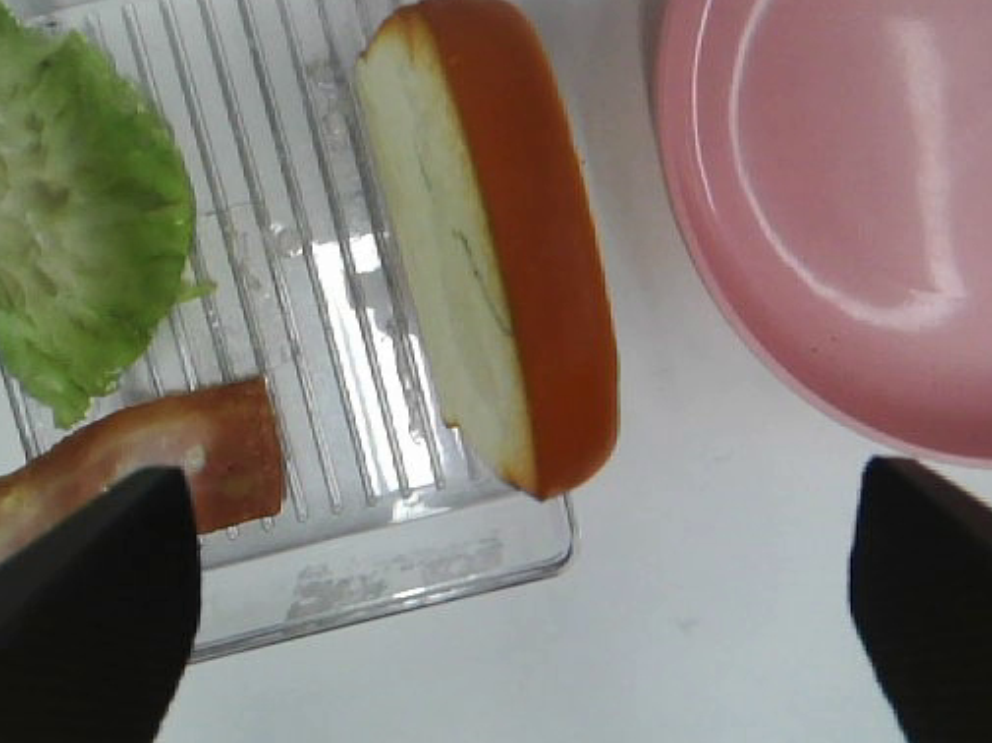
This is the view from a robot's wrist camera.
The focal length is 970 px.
Sideways, where's the plate at (x=908, y=52) compared to the fingertips, in cm?
=> right 11.5
In the hand cam, gripper up or down to aim squarely at the plate at (x=908, y=52)?
=> up
